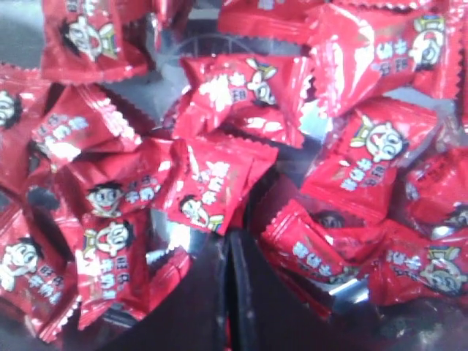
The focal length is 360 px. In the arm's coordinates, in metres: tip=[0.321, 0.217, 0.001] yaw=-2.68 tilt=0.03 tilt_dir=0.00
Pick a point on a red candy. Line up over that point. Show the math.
Red candy: pixel (369, 51)
Where the gripper would land: (231, 255)
Gap right in the image ~ 0.034 m
Gap up in the image ~ 0.066 m
Image right, in the arm's axes = (cos(yaw), sin(yaw)) = (cos(-2.68), sin(-2.68)) = (-0.895, -0.445)
Image up, in the arm's axes = (-sin(yaw), cos(yaw)) = (0.445, -0.895)
Move = gap right * image right + gap up * image up = 0.034 * (-0.895, -0.445) + 0.066 * (0.445, -0.895) = (-0.001, -0.074) m
Target = tip + move = (0.321, 0.217) + (-0.001, -0.074) = (0.320, 0.143) m
Length of the move = sqrt((-0.001)**2 + (-0.074)**2) = 0.074 m
Lined up before the move (within 0.02 m)? 0.074 >= 0.02, so no
